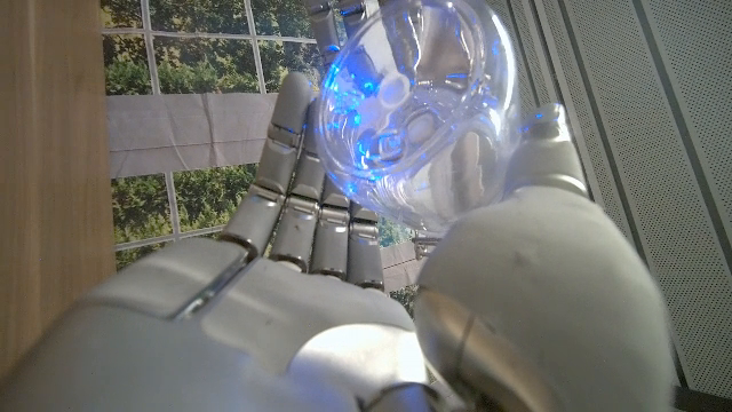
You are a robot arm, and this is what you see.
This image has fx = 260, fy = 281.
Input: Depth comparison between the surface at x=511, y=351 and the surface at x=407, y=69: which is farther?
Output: The surface at x=407, y=69.
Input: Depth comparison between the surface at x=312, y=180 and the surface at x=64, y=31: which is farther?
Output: The surface at x=64, y=31.
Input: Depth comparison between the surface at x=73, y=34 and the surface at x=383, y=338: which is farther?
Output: The surface at x=73, y=34.
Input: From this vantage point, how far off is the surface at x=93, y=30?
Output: 14.7 in.
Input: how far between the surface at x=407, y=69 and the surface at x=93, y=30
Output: 21.0 in.
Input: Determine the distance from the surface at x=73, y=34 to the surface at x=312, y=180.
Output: 18.2 in.
